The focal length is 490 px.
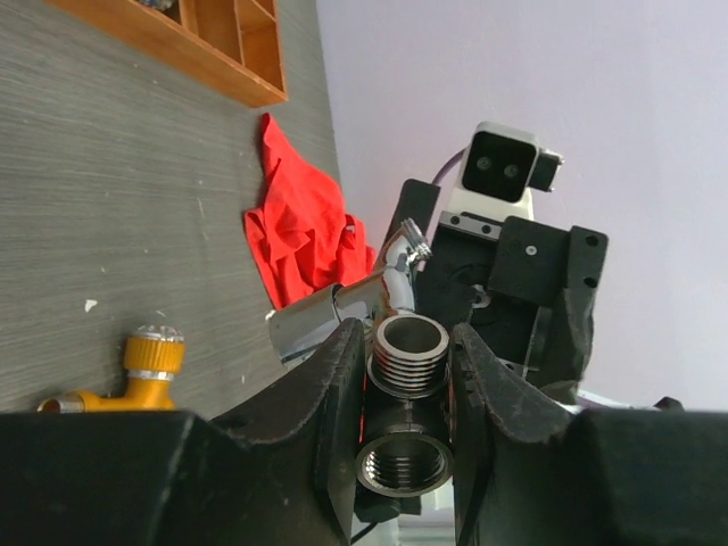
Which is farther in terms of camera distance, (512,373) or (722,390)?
(722,390)

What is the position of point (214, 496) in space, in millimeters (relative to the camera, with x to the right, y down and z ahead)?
(-13, 20, 44)

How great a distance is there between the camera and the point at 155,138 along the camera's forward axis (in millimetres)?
425

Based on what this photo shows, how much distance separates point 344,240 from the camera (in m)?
0.705

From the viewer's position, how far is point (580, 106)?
0.717 meters

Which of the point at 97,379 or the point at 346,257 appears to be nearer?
the point at 97,379

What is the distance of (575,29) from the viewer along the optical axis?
711 millimetres

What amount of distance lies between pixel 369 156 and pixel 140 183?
47.5 cm

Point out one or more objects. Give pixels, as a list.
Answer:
- silver faucet (355,303)

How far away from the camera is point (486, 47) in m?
0.753

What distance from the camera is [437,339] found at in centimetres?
13.1

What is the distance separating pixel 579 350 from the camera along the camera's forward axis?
20.2 cm

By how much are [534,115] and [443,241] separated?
54.0 centimetres

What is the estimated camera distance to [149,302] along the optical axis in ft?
1.299

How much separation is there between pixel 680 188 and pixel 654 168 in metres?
0.047

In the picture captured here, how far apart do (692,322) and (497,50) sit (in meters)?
0.512

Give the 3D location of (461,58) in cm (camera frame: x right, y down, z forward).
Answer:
(15.5, -33.9, 76.6)

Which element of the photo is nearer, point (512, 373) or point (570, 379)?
point (512, 373)
